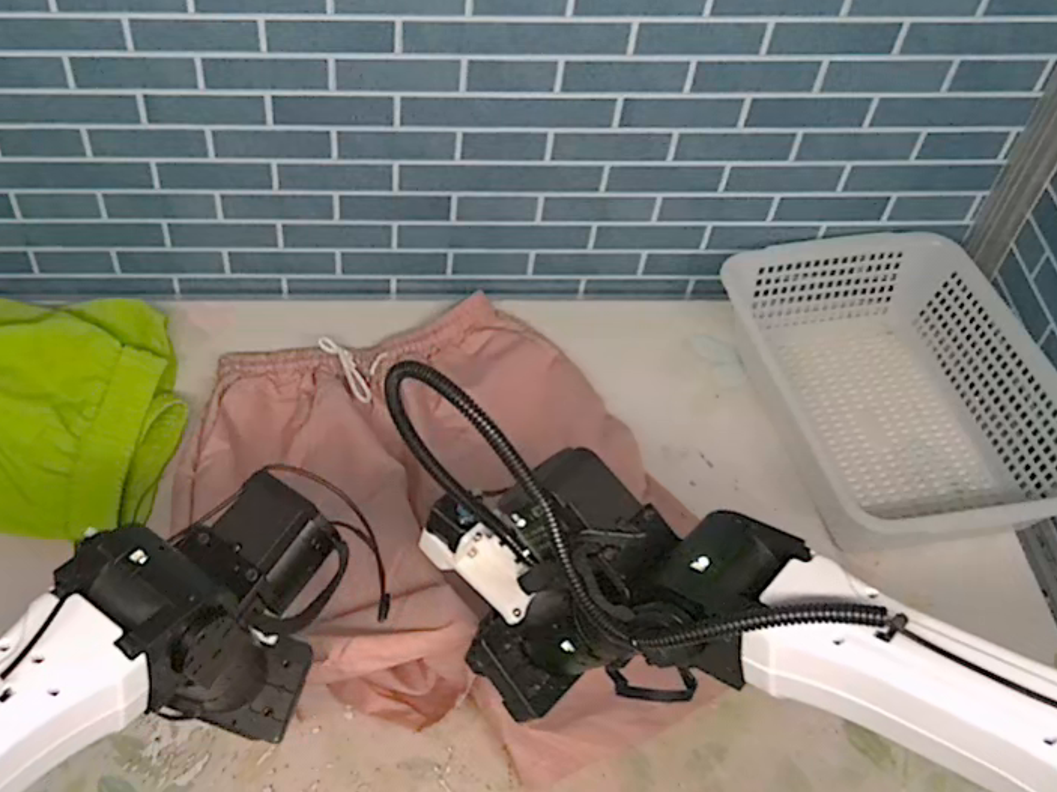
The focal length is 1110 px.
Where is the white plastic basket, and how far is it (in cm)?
(929, 408), 115.8 cm
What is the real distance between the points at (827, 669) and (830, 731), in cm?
44.6
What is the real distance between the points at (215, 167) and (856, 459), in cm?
71.7
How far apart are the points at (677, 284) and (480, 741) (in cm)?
62.0
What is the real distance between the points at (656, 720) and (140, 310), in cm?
65.7
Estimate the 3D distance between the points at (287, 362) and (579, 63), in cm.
41.9
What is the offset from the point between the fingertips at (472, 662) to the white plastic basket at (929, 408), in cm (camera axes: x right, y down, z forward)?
50.5, -18.3, 34.9
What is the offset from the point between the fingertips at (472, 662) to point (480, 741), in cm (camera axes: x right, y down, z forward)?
1.4, 8.9, 9.9
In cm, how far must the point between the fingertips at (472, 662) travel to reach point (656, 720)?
20.8
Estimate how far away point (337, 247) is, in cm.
124.0
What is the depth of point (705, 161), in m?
1.143
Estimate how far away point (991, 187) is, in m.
1.169
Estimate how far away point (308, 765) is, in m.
0.907
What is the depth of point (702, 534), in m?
0.599
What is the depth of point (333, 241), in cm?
122.6
